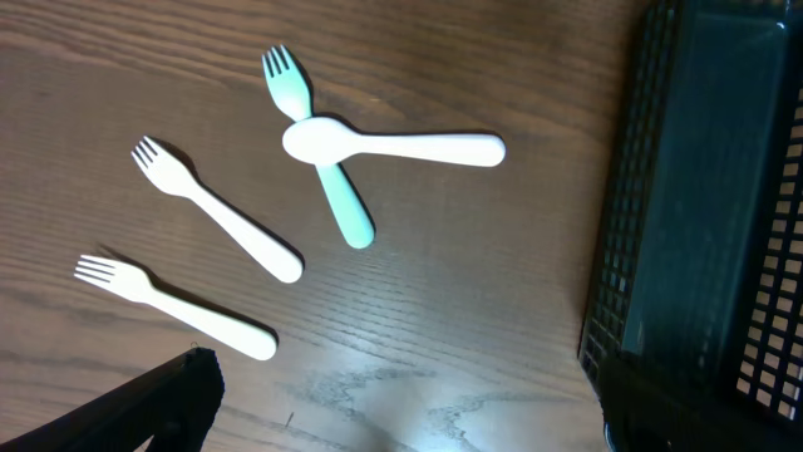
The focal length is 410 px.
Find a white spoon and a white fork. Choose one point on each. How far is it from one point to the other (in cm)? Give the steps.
White spoon: at (321, 142), depth ≈ 29.3 cm
White fork: at (166, 171), depth ≈ 30.5 cm
Offset across the image ≈ 12.1 cm
Depth offset = 30.5 − 29.3 = 1.2 cm
Distance = √(offset across the image² + depth offset²) = √(12.1² + 1.2²) = 12.2 cm
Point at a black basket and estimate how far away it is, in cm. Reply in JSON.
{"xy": [695, 290], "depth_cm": 28.6}
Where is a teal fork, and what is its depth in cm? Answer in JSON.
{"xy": [289, 88], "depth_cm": 29.1}
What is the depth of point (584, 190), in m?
0.293
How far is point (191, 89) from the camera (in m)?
0.303
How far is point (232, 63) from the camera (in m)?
0.299
